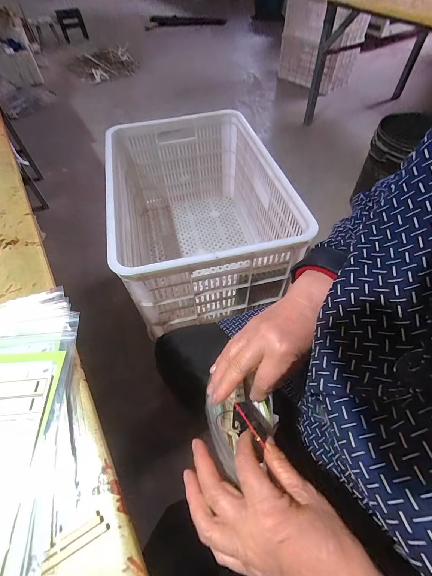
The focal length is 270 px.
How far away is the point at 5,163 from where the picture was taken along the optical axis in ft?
1.723

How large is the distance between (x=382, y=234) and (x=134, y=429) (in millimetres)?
896

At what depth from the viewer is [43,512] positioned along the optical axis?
0.721 ft

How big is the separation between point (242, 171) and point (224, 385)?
0.816 meters

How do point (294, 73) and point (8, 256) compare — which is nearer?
point (8, 256)

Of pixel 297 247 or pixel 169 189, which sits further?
pixel 169 189

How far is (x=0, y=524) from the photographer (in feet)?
0.696

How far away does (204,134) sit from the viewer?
2.867 ft

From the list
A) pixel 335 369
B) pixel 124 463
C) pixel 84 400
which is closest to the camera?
pixel 335 369

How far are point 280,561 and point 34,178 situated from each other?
6.005 feet

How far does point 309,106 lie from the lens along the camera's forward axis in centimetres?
174.6

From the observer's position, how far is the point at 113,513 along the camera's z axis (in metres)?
0.224

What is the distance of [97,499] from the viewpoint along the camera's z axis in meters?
0.229

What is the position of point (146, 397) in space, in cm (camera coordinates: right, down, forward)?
(-26.0, 41.1, 100.8)

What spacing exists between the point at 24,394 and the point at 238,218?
86.8 cm

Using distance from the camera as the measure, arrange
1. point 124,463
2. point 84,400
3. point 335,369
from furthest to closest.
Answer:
point 124,463
point 84,400
point 335,369

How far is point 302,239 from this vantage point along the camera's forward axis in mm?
525

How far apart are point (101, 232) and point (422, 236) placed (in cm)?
183.1

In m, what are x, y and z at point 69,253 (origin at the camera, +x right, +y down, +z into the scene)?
(-0.691, -0.163, 1.268)

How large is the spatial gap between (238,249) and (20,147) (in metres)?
1.641

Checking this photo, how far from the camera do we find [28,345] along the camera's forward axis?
294 mm

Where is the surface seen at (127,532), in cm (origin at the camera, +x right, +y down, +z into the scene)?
(-7.2, 19.8, 21.8)
